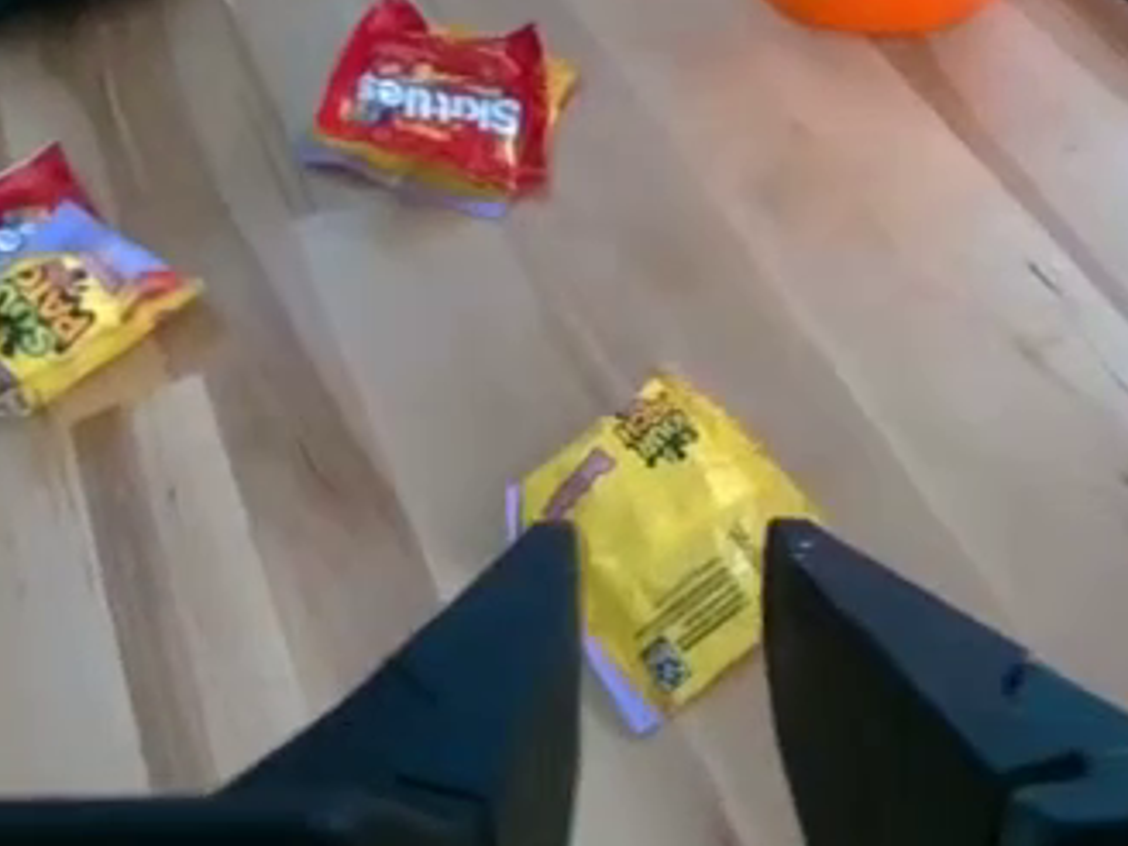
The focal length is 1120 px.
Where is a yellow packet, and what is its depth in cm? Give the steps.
Location: (672, 490)
Endpoints: (581, 434), (750, 651)
Apparent size = sqrt((750 - 581)^2 + (651 - 434)^2) = 275 px
Actual size ≈ 7.2 cm
Depth = focal length * actual size / apparent size = 1120 * 7.2 / 275 = 29.3 cm
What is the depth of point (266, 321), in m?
0.369
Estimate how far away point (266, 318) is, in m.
0.369
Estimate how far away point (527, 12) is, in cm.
44.2
